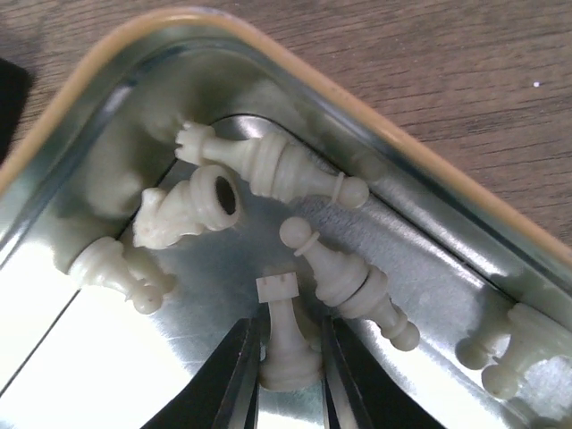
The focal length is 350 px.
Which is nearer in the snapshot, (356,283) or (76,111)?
(76,111)

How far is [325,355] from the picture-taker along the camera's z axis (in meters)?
0.089

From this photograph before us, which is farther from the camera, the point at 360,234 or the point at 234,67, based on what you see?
the point at 360,234

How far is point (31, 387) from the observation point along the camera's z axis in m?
0.108

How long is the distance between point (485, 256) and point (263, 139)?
2.57 inches

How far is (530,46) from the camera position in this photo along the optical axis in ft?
0.341

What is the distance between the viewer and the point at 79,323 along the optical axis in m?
0.108

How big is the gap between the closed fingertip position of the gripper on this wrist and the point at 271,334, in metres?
0.006

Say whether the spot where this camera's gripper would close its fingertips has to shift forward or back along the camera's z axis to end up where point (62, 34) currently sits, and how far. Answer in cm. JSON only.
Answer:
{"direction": "forward", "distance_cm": 1.9}

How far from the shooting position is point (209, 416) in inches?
2.06

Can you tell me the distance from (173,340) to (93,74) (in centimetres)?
8.0

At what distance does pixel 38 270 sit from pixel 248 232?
54 mm

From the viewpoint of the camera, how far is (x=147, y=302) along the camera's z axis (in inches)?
3.77

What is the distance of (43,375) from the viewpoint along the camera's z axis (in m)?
0.108

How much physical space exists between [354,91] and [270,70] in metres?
0.054

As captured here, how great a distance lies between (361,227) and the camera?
103mm

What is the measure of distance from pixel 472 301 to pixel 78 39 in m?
0.148

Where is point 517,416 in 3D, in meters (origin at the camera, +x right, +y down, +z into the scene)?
(0.066, 0.057, 0.097)

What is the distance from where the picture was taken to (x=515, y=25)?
0.104 metres

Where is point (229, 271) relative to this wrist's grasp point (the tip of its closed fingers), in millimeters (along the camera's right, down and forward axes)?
(-18, -17, 11)

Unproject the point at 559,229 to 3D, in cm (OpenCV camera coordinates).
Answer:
(8.1, 0.4, 10.2)

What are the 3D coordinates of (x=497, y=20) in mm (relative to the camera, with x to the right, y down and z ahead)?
(65, -59, 105)

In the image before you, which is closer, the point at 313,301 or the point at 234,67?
the point at 234,67

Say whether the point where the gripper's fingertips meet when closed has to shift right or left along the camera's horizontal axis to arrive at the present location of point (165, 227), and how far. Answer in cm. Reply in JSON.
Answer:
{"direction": "left", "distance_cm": 3.4}

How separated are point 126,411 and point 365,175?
102 mm
